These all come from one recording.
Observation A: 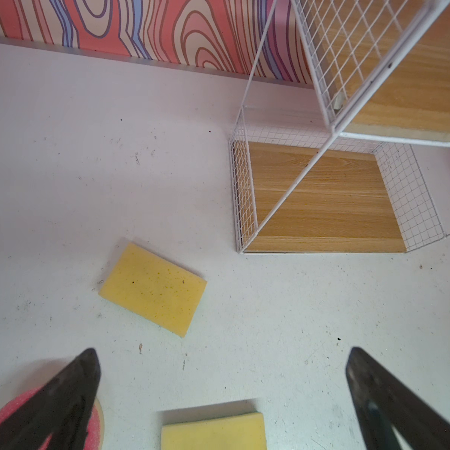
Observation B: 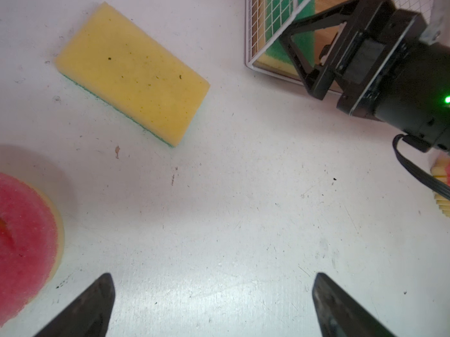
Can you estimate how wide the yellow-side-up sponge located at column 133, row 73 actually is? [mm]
70 mm
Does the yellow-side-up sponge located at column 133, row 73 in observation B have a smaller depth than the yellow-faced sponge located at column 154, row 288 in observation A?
Yes
